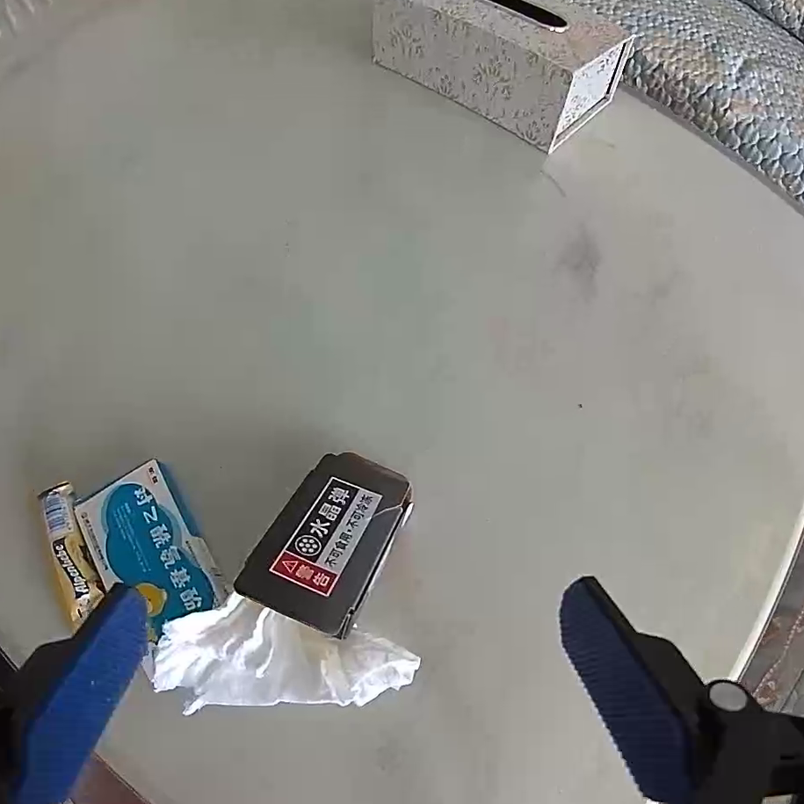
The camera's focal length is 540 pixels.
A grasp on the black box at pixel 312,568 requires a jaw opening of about 2.0 in.
